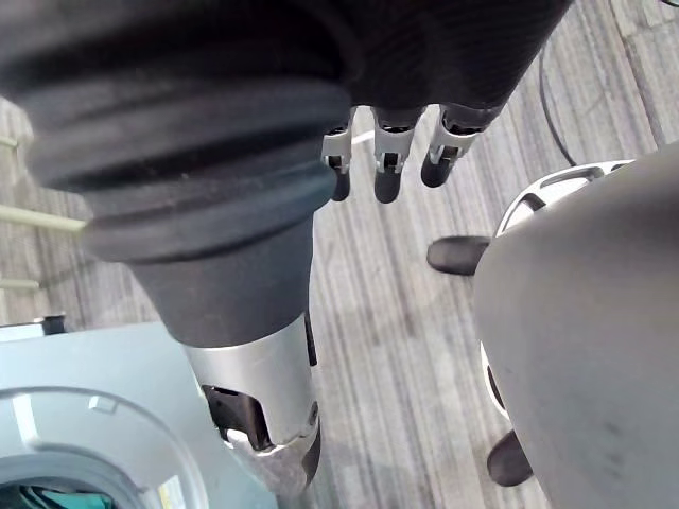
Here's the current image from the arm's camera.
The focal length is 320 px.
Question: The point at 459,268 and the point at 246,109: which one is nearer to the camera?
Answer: the point at 246,109

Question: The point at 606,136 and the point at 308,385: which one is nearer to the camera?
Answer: the point at 308,385

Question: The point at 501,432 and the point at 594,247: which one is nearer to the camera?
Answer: the point at 594,247

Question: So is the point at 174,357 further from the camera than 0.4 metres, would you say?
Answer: yes

